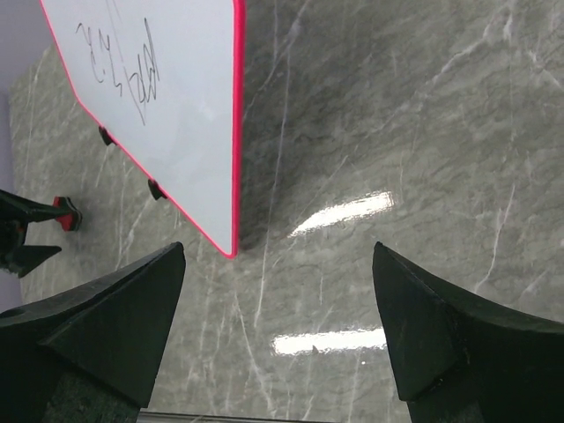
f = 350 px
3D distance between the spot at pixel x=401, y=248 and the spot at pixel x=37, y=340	30.5 cm
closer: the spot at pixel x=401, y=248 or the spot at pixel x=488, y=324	the spot at pixel x=488, y=324
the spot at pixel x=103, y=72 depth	41.5 cm
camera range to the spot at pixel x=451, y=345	7.5 cm
